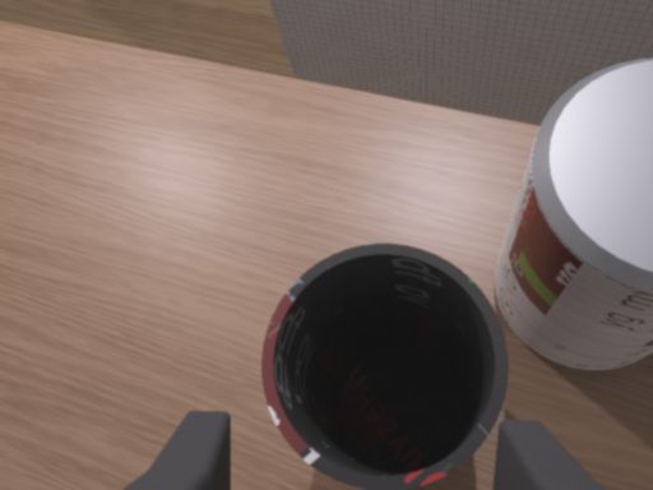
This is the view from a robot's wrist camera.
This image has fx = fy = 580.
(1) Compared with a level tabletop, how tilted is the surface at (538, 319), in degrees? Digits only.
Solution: 90
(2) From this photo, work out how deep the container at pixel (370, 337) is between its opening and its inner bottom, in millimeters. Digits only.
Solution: 105
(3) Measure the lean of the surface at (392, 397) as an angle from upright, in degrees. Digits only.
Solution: 90
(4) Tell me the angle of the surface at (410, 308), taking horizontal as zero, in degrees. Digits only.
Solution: 89
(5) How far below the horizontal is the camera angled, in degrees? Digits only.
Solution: 66
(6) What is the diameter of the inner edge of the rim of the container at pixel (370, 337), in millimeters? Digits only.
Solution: 57
